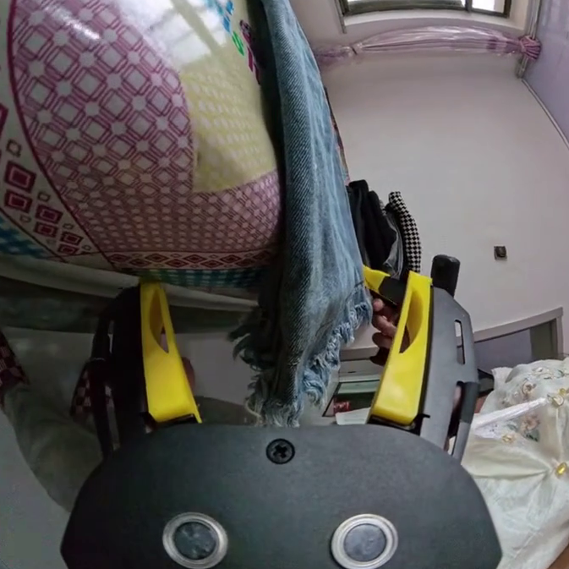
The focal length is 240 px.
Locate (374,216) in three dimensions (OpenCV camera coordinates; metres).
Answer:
(0.380, -0.285, 0.925)

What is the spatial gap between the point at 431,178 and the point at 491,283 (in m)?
0.83

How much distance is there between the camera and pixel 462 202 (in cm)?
128.6

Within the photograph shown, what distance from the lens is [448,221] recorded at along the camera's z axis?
1.32m

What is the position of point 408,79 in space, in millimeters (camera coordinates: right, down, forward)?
(1108, -1800, 1434)

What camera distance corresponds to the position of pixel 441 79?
1.32m

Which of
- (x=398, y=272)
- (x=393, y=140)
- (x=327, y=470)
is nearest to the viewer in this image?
(x=327, y=470)

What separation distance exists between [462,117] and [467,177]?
59.1 centimetres

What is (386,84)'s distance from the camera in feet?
4.94

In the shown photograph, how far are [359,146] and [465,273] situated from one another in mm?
1213

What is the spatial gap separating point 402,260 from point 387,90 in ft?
5.65

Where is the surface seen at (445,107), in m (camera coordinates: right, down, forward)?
(1.332, -1.430, 1.325)

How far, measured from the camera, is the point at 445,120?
133.2 cm

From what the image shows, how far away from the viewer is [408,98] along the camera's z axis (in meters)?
1.44

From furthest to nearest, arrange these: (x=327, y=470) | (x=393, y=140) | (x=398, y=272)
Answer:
(x=393, y=140) → (x=398, y=272) → (x=327, y=470)

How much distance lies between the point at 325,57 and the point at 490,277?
2.02 metres

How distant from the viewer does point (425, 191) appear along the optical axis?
1394mm

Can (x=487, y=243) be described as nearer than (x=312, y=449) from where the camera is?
No

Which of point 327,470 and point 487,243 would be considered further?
point 487,243

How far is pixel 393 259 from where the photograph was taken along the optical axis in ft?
2.98

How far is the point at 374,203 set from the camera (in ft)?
3.03

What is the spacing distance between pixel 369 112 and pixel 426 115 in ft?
1.59

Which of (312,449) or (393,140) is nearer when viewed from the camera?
(312,449)
